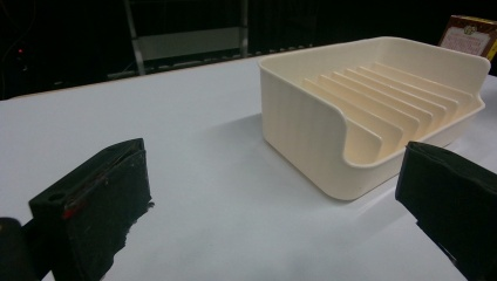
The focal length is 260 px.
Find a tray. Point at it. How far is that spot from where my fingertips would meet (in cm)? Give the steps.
Where the fingertips would meet: pixel (270, 157), depth ≈ 11.4 cm
Tray: pixel (317, 130), depth ≈ 20.3 cm
Ahead = object depth - fingertip depth = 20.3 - 11.4 = 8.9 cm
Right of the fingertips ≈ 4.5 cm
Down from the fingertips ≈ -1.6 cm
Distance = √(ahead² + right² + down²) = √(8.9² + 4.5² + (-1.6)²) = 10.1 cm
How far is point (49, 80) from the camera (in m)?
1.501
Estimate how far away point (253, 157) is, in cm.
27.8
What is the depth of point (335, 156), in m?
0.197
